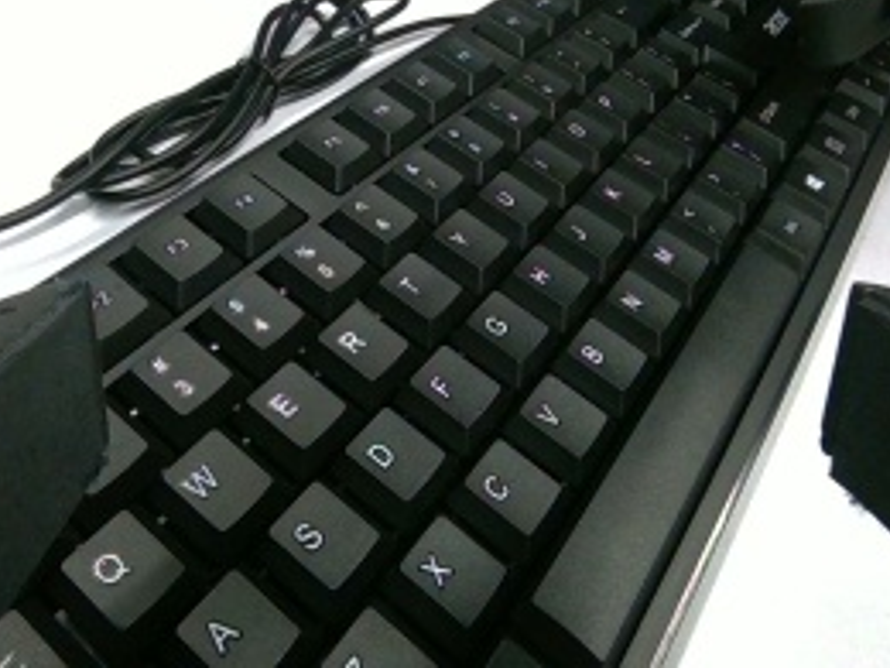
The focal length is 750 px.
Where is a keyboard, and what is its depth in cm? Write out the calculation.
Pixel: (453, 323)
Edges: (177, 199), (754, 454)
Apparent span = sqrt((754 - 177)^2 + (454 - 199)^2) = 631 px
Physical span: about 13.2 cm
Distance = focal length * physical span / apparent span = 750 * 13.2 / 631 = 15.7 cm
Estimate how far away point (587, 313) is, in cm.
16.6
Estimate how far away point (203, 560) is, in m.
0.118
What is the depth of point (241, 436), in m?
0.132
